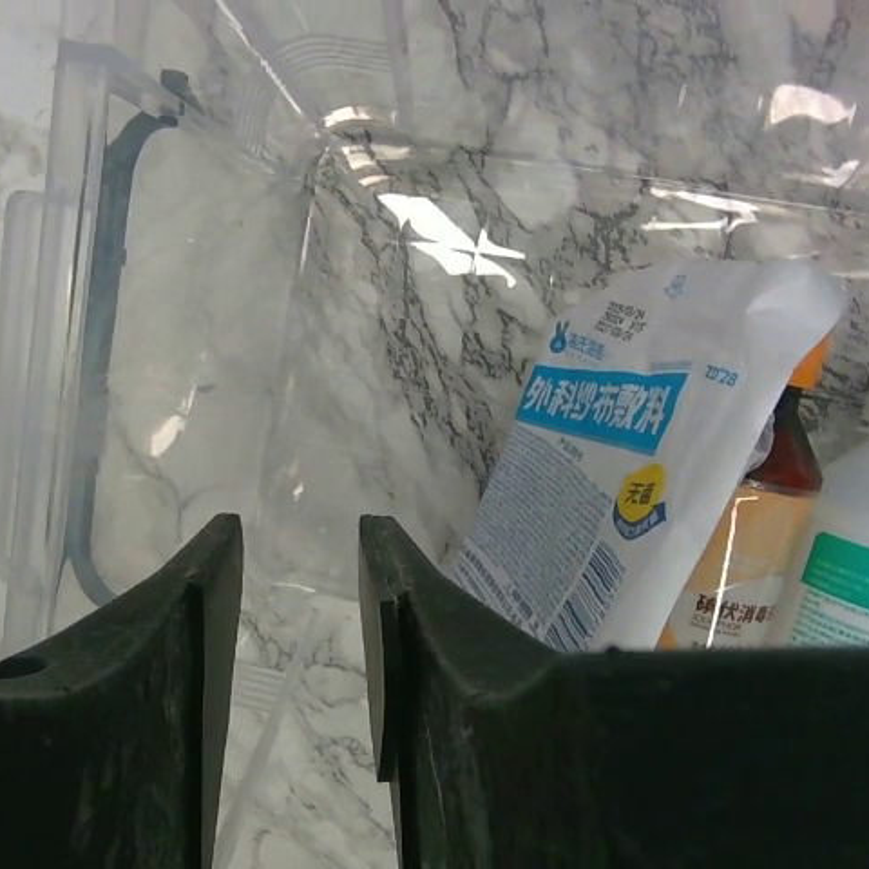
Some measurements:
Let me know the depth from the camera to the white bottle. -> About 16.9 cm.
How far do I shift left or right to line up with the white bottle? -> 13.0 cm to the right.
